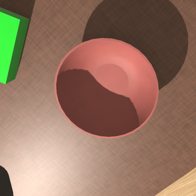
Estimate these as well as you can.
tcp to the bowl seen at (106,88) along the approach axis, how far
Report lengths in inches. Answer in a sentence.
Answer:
The along-axis distance from the fingertips to the bowl seen at (106,88) works out to 12.2 in.
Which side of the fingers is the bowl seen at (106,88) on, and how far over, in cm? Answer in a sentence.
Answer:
Lining my fingers up with the bowl seen at (106,88) takes a sideways move of 2.2 cm to the left.
